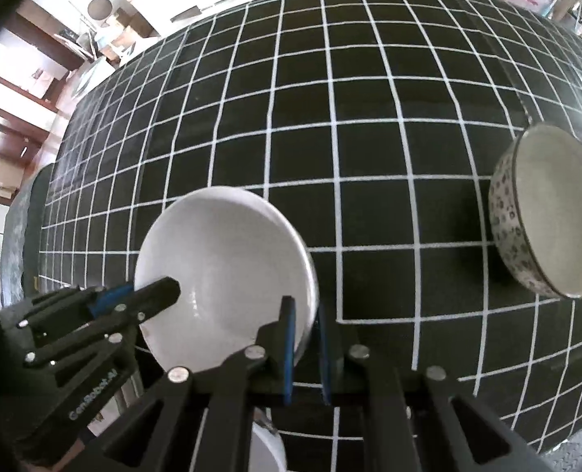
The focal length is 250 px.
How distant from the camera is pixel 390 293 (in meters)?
0.151

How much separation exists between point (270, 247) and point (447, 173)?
0.439ft

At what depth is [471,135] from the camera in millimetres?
148

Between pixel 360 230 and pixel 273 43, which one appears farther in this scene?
pixel 273 43

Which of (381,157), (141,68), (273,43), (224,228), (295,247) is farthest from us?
(141,68)

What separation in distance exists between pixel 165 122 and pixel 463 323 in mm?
334

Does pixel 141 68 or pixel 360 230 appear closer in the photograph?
pixel 360 230

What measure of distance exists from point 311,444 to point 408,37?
38.2 cm

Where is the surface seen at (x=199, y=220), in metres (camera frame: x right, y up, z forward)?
(-0.057, 0.010, 0.148)

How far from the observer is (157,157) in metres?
0.228

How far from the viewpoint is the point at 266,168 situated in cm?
18.9

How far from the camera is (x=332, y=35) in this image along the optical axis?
0.196 meters

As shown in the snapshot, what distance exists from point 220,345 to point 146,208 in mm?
160

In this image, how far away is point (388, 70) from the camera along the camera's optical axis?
174mm

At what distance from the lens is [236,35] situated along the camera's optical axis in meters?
0.233

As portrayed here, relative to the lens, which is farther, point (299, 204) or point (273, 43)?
point (273, 43)

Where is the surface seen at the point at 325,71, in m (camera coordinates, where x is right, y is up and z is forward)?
(0.029, 0.149, 0.190)

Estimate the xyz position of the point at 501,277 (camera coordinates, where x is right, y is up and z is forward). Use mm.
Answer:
(148, -29, 129)

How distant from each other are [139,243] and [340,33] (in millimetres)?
296

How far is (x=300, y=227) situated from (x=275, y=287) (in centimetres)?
5.3

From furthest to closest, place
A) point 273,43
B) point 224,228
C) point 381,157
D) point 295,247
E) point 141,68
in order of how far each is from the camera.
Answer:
1. point 141,68
2. point 273,43
3. point 381,157
4. point 224,228
5. point 295,247

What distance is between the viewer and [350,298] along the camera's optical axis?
158 mm

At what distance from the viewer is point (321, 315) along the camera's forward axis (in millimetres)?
103
